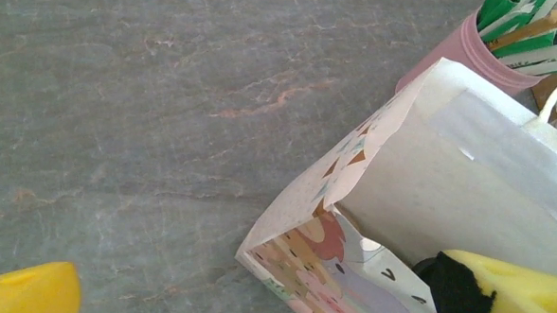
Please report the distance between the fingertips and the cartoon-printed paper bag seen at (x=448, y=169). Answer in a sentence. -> The gap between the jaw tips and the cartoon-printed paper bag seen at (x=448, y=169) is about 8.7 in.
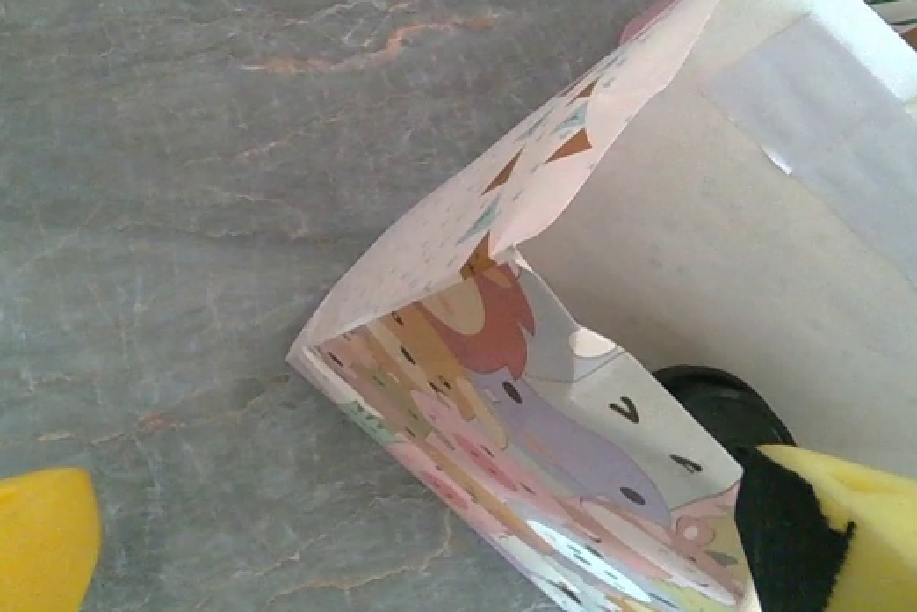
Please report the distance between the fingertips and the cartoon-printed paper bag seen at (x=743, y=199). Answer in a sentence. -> The gap between the jaw tips and the cartoon-printed paper bag seen at (x=743, y=199) is about 7.4 in.
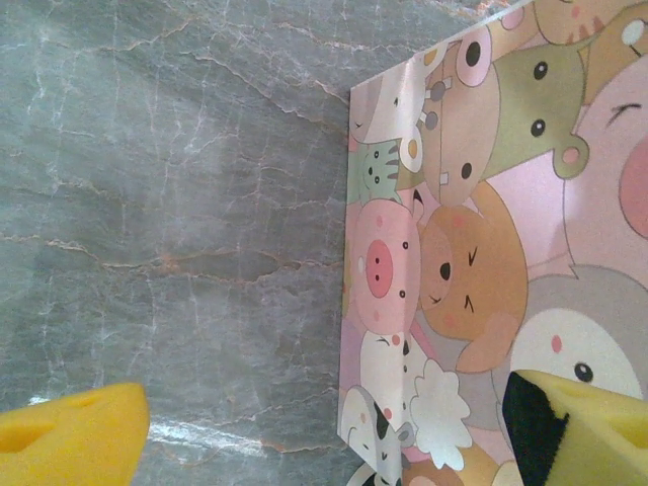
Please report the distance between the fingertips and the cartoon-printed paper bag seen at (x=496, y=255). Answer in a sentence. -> The gap between the jaw tips and the cartoon-printed paper bag seen at (x=496, y=255) is about 3.1 in.
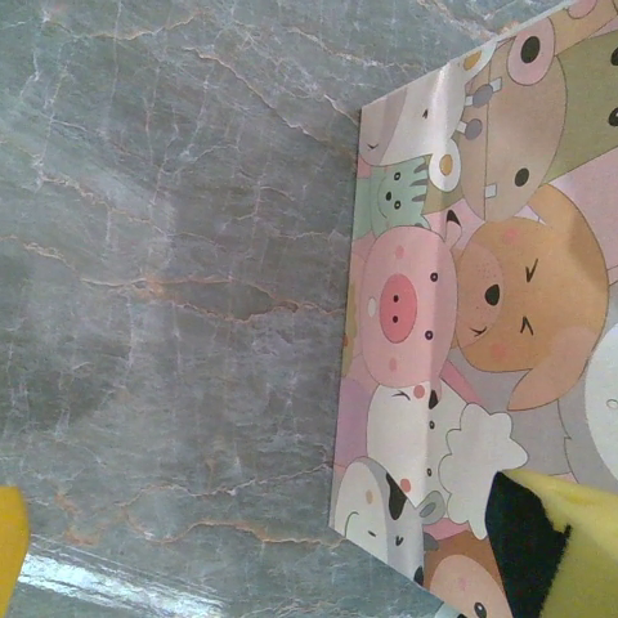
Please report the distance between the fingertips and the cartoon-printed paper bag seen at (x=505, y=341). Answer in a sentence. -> The gap between the jaw tips and the cartoon-printed paper bag seen at (x=505, y=341) is about 4.5 in.
